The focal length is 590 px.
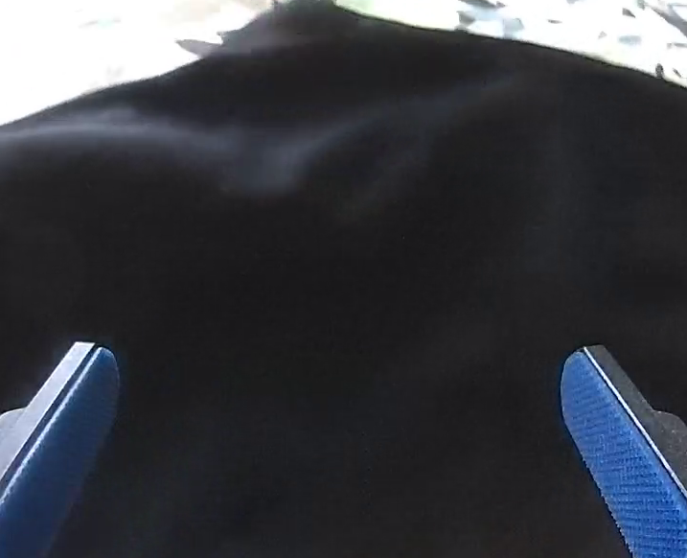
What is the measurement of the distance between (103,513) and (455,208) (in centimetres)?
15.1

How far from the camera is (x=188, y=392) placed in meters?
0.174

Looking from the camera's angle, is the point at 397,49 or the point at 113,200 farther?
the point at 397,49

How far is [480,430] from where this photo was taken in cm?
17.3

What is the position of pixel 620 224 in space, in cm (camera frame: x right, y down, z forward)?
(9.9, -1.7, 19.6)

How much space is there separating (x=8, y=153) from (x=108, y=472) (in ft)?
0.365

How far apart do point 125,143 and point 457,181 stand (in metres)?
0.116

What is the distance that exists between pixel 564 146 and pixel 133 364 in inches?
6.52

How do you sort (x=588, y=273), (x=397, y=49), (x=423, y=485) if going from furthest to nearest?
1. (x=397, y=49)
2. (x=588, y=273)
3. (x=423, y=485)

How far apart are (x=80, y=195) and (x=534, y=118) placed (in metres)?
0.162

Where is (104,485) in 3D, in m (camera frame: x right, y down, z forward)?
(-0.070, 0.064, 0.159)

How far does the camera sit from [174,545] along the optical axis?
153mm

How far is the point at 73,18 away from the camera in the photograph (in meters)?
0.289

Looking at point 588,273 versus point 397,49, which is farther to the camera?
point 397,49

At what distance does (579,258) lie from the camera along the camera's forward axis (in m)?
0.192

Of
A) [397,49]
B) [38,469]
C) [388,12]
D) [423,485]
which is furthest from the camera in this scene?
[388,12]

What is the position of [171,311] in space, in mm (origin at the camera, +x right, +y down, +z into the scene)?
(-52, 11, 176)

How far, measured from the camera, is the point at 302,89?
21.9 cm

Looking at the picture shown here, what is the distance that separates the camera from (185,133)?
0.198 meters

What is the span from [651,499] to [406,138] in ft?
0.526

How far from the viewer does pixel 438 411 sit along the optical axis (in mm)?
176

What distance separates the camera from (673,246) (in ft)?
0.647

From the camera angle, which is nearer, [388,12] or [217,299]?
[217,299]
